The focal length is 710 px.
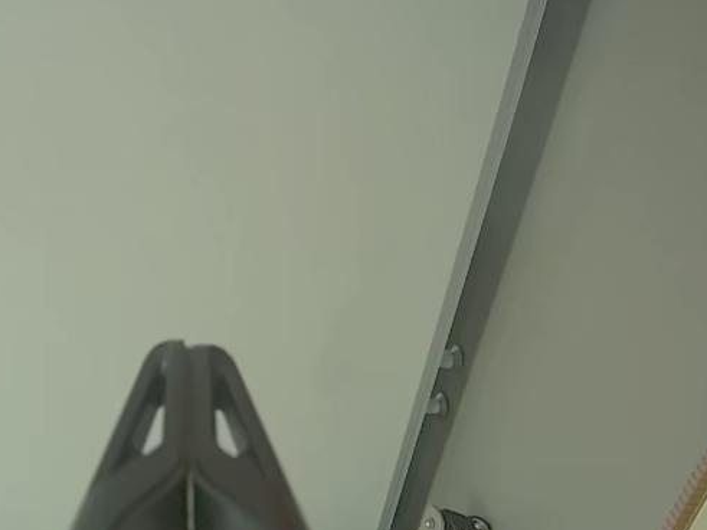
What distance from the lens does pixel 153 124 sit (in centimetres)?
73.5

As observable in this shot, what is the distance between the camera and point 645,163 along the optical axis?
29.72 inches

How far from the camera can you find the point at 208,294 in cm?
85.2

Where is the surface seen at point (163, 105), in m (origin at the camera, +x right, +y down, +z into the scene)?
(-0.198, -0.169, 0.729)

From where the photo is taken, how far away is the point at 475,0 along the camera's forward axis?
0.781m

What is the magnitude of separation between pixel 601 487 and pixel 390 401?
297 millimetres

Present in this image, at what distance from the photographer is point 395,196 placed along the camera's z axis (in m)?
0.865

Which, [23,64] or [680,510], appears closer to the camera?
[680,510]

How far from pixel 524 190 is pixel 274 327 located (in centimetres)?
34.3

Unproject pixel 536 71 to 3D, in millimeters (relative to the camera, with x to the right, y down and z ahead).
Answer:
(199, -220, 893)

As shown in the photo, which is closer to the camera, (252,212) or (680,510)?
(680,510)

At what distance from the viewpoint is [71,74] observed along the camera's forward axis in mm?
684

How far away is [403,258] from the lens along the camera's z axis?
2.985ft

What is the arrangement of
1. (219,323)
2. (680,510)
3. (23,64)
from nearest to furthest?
(680,510) → (23,64) → (219,323)

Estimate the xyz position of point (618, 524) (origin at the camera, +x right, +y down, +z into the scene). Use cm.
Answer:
(26.0, 26.3, 78.2)

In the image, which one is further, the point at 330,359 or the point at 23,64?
the point at 330,359

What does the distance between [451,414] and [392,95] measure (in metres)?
0.507

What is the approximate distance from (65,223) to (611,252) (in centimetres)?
57.6

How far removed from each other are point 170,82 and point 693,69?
0.472m

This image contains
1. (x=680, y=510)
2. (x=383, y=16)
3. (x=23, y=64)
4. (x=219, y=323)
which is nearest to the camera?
(x=680, y=510)

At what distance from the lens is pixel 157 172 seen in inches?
29.97

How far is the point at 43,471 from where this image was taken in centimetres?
91.0

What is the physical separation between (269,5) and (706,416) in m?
0.544
